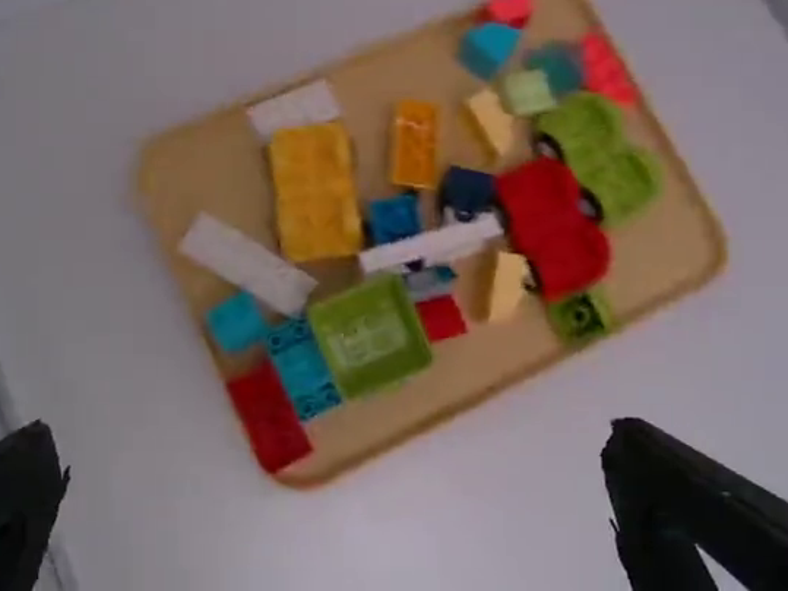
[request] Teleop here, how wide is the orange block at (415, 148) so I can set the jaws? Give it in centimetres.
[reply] A gripper closing on the orange block at (415, 148) needs an opening of about 3.6 centimetres.
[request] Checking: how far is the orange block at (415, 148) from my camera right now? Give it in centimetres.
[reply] The distance between the lens and the orange block at (415, 148) is 40.9 centimetres.
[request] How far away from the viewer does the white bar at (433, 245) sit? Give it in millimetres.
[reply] From the viewpoint of this photo, the white bar at (433, 245) is 375 millimetres away.
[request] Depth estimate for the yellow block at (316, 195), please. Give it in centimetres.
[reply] In this image, the depth of the yellow block at (316, 195) is roughly 39.2 centimetres.
